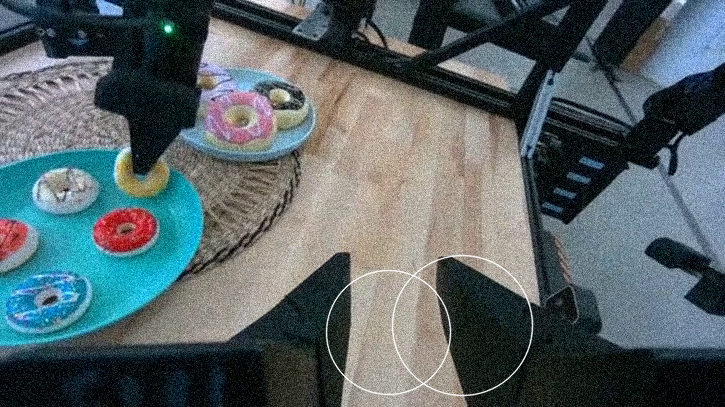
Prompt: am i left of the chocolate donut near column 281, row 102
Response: no

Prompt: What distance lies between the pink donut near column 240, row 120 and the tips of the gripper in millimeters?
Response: The gap is 392mm.

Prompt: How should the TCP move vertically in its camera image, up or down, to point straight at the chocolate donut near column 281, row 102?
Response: The answer is up.

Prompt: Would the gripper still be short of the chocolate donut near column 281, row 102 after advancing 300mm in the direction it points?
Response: yes

